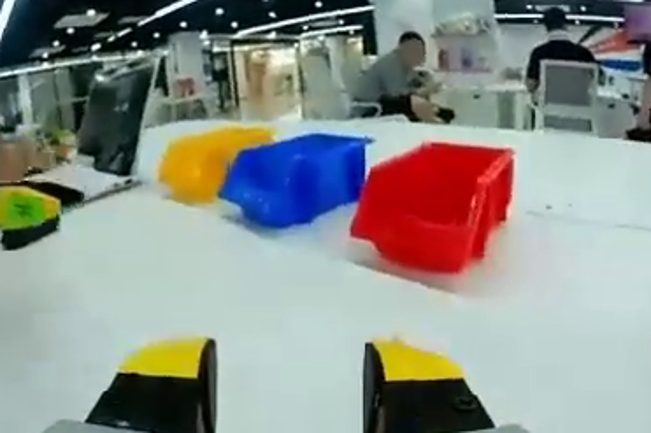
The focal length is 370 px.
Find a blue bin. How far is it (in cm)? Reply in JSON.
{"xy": [286, 183], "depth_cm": 39.9}
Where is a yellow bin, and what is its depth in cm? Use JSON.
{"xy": [197, 162], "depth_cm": 53.4}
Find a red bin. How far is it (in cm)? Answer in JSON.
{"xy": [434, 200], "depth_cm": 39.0}
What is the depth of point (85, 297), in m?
0.29
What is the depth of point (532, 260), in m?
0.28
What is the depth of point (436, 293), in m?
0.26
